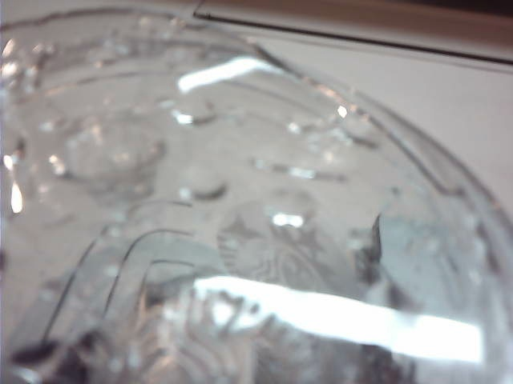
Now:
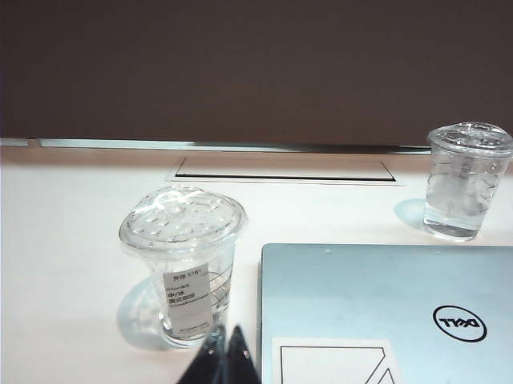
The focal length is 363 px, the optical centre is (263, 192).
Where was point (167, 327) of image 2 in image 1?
out of view
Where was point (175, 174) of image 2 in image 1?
[192, 18]
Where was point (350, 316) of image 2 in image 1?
out of view
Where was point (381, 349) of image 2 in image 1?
out of view
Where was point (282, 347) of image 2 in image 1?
out of view
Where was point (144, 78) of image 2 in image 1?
out of view
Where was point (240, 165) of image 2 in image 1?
[305, 13]
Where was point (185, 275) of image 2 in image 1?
out of view
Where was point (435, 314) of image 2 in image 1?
out of view
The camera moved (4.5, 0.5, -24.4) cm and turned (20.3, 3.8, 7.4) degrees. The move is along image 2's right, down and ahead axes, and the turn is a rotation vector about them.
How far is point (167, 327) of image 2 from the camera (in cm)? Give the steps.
In image 1: out of view, so can't triangulate
Depth ≈ 29.5 cm
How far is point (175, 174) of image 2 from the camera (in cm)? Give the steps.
In image 1: (192, 18)
Lens distortion: small
Without the rotation = (192, 18) rotated by (-20.3, -3.8, -7.4) degrees = (162, 167)
Parallax in x = 162 - 175 = -13 px
Pixels from centre = 162 - 263 = -101 px
Depth = (focal length * move right - pixels from centre * move ahead) / parallax = (363 * 4.5 - (-101) * (-24.4)) / (-13) = (1633.5 - 2464.4) / (-13) = -830.9 / (-13) = 63.9 cm
